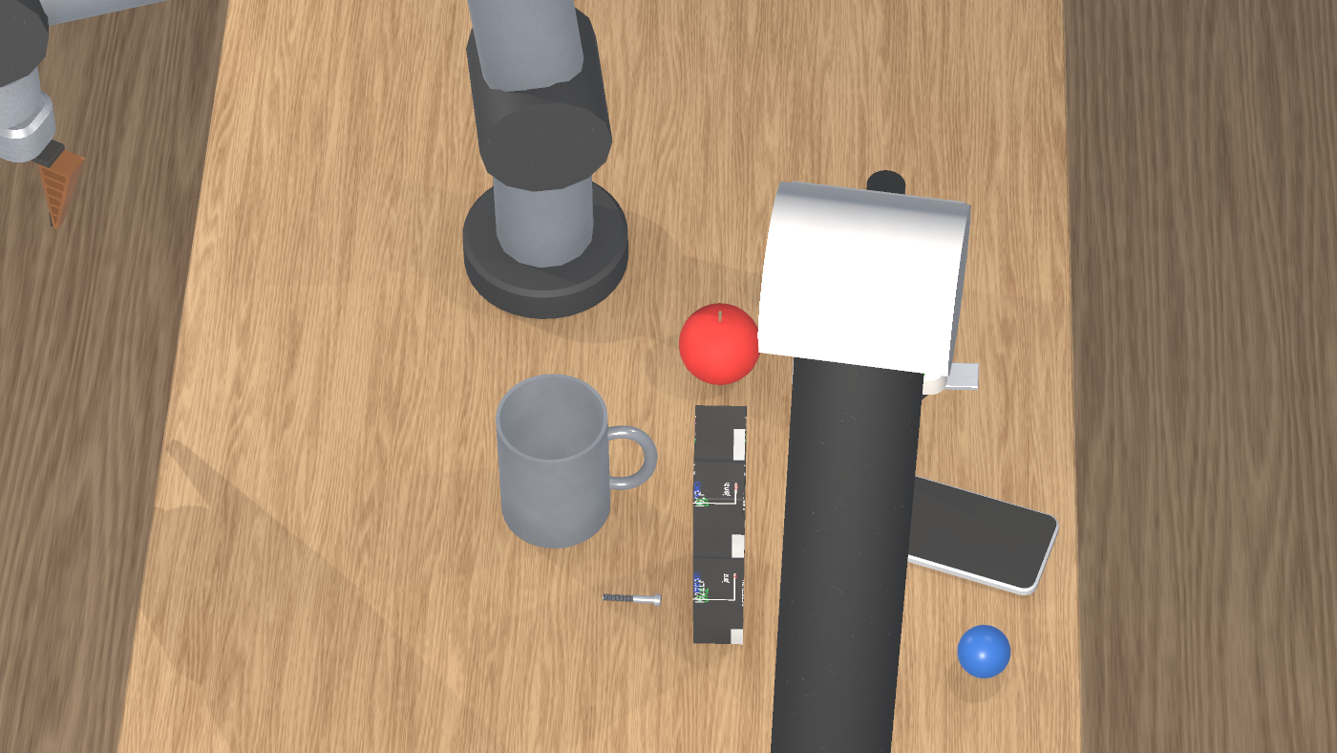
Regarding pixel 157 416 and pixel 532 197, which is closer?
pixel 532 197

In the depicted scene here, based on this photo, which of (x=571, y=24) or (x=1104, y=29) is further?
(x=1104, y=29)

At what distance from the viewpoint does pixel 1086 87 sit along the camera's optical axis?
4218 millimetres

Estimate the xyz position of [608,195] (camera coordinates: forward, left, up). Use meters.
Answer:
(3.252, 0.048, 0.146)

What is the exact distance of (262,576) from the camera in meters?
3.065

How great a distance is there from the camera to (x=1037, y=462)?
3127 mm

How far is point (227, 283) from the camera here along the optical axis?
3243 millimetres

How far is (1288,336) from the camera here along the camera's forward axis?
401.0 centimetres

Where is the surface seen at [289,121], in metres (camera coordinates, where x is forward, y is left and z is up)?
(3.350, 0.315, 0.212)

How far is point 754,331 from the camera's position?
315.0 cm

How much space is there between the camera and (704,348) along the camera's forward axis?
3.134 metres

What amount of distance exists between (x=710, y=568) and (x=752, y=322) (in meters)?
0.277

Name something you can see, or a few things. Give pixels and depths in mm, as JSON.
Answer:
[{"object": "ball", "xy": [984, 651], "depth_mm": 2974}, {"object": "mug", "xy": [560, 460], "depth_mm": 2995}]

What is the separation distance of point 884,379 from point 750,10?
117.0 cm

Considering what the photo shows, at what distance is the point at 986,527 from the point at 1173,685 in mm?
734

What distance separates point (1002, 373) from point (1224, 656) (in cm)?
69.9

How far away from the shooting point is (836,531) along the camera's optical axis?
2376mm

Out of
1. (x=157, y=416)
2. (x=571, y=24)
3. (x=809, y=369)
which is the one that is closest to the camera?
(x=809, y=369)
